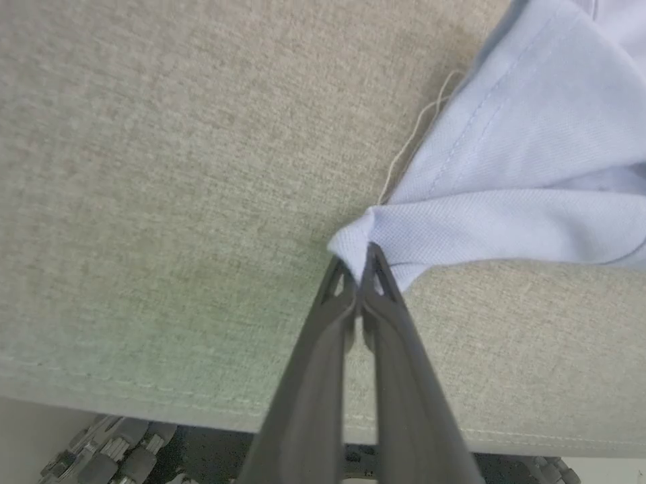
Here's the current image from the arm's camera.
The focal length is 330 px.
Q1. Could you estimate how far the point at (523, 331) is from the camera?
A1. roughly 13.9 centimeters

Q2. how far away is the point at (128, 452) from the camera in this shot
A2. roughly 21.3 centimeters

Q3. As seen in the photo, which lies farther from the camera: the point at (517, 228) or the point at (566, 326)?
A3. the point at (566, 326)

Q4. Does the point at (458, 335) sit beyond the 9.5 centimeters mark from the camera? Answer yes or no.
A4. yes

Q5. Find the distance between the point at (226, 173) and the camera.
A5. roughly 9.9 centimeters

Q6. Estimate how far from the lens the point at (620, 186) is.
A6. roughly 13.6 centimeters

